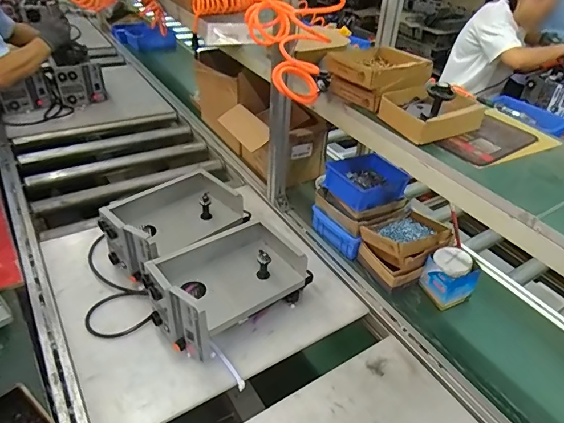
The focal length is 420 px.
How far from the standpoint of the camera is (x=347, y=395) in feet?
2.62

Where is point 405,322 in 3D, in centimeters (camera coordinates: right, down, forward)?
(28.3, 25.4, 93.9)

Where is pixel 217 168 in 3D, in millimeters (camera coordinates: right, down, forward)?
(-223, -150, 1476)

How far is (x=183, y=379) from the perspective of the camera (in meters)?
0.80

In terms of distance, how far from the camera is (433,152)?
763 millimetres

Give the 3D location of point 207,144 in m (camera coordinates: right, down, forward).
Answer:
(-0.273, -0.247, 1.561)

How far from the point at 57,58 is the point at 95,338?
1181 mm

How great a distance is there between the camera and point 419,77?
2.920 ft

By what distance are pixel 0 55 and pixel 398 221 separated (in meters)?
1.35

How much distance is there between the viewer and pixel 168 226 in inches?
40.21

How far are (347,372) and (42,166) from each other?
1.19m

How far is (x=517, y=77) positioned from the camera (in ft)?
6.45

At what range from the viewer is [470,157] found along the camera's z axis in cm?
74.9

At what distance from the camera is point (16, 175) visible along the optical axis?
133.8 centimetres

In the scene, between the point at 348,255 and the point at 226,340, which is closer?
the point at 226,340

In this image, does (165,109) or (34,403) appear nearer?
(34,403)

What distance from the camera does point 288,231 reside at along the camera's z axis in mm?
1167

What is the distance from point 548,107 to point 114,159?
177.0 cm

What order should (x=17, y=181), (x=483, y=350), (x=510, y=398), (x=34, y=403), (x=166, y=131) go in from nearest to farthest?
(x=34, y=403) → (x=510, y=398) → (x=483, y=350) → (x=17, y=181) → (x=166, y=131)

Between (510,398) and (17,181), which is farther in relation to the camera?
(17,181)

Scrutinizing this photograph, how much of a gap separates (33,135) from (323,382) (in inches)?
52.64

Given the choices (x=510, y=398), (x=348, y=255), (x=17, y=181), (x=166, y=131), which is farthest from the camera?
(x=166, y=131)

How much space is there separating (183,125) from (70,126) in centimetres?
39.8
